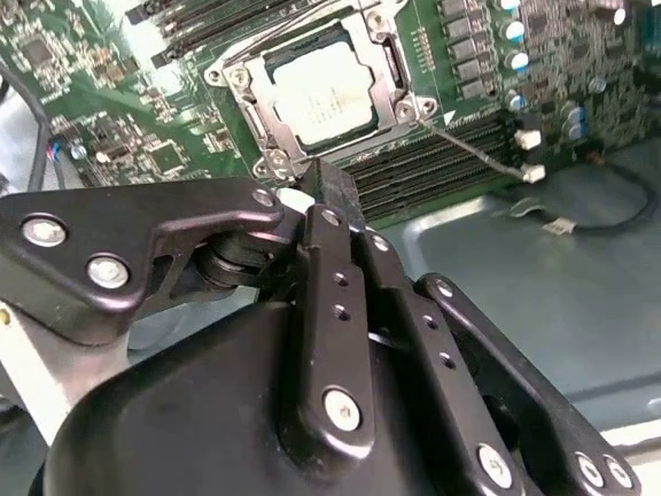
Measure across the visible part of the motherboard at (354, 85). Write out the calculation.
True size ≈ 30.9 cm
Edges: (26, 85), (642, 85)
Apparent size = 642 - 26 = 616 px
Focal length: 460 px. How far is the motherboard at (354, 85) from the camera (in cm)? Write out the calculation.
Depth = focal length · true size / apparent size = 460 · 30.9 / 616 = 23.1 cm
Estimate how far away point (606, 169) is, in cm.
23.4
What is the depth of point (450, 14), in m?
0.206
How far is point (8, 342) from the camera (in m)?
0.071
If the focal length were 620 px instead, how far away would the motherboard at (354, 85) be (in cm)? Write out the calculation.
Depth = focal length · true size / apparent size = 620 · 30.9 / 616 = 31.1 cm
